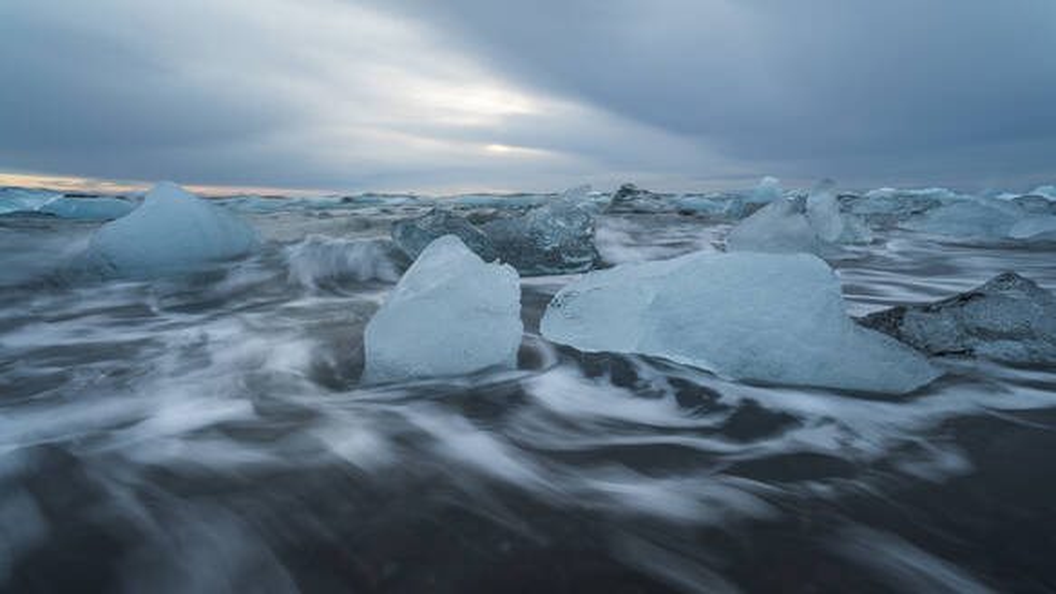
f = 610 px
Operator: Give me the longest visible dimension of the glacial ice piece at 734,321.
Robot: 43.3 inches
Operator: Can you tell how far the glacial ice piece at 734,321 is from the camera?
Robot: 67.8 inches
